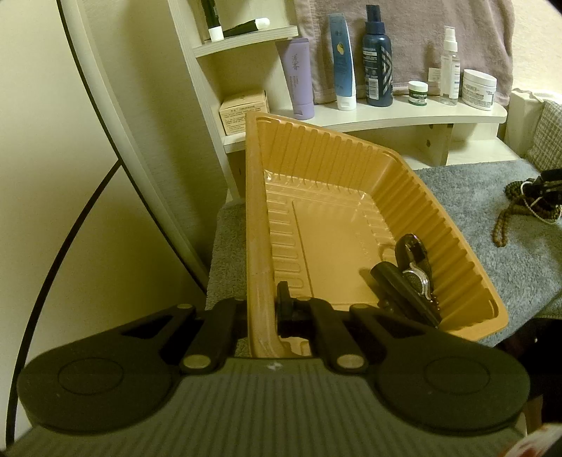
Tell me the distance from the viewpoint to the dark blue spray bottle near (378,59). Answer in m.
0.274 m
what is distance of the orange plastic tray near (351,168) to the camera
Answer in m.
0.310 m
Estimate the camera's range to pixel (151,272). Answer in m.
0.394 m
